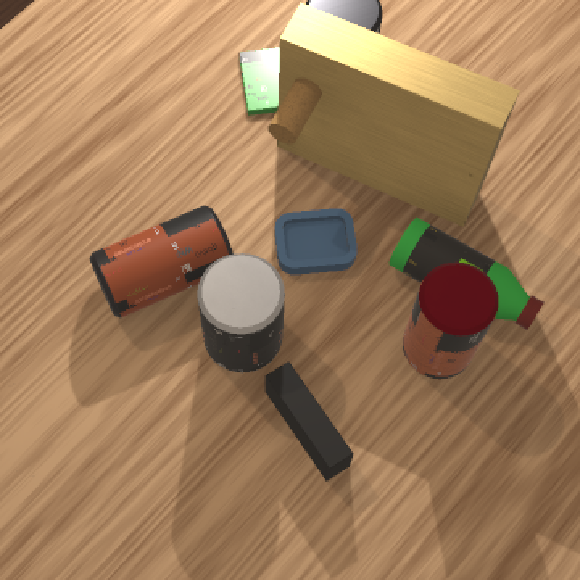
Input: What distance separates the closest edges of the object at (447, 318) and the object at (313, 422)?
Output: 10.1 centimeters.
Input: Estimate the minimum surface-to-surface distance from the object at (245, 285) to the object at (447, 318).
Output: 11.1 centimeters.
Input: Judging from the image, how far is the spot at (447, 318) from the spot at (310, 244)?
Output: 19.7 centimeters.
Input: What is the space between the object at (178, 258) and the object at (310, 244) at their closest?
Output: 4.4 centimeters.
